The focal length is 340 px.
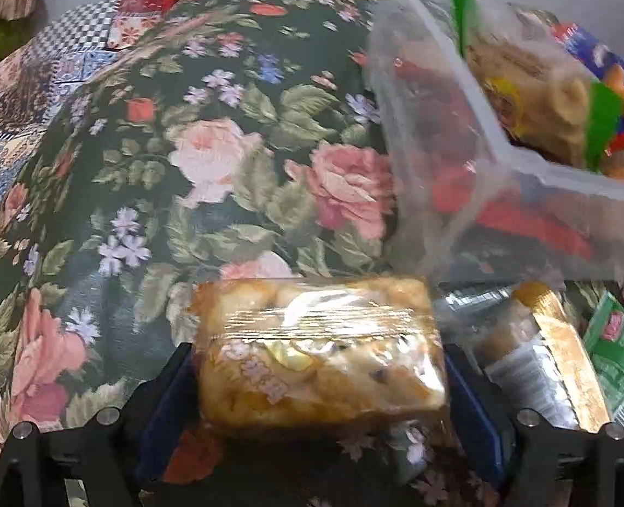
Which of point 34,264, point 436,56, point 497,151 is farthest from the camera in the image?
point 34,264

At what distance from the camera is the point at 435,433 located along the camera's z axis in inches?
3.94

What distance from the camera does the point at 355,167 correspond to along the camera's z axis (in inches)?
6.41

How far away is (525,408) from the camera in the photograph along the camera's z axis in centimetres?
6.9

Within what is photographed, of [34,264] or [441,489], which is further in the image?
[34,264]

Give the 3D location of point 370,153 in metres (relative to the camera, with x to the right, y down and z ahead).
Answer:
(0.030, -0.052, 0.167)

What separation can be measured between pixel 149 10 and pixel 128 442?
741 millimetres

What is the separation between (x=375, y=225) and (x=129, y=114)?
13.5cm

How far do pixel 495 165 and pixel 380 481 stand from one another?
101 millimetres

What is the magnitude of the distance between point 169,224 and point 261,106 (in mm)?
80

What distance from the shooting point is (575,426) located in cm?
6.3

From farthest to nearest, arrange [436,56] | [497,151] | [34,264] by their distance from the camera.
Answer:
1. [34,264]
2. [436,56]
3. [497,151]

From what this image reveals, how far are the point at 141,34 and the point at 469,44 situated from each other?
26.16 inches

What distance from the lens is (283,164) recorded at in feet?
0.508

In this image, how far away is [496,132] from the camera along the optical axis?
6.4cm

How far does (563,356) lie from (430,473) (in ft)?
0.194

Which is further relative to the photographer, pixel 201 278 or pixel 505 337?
pixel 201 278

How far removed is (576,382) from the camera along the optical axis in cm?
7.0

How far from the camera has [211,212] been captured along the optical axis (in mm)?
139

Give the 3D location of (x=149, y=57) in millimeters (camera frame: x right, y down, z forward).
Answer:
(-105, -126, 171)

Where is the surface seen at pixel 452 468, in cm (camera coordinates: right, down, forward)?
(4.8, 7.5, 9.2)

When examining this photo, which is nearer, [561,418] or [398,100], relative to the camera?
[561,418]

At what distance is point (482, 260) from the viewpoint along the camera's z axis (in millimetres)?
102
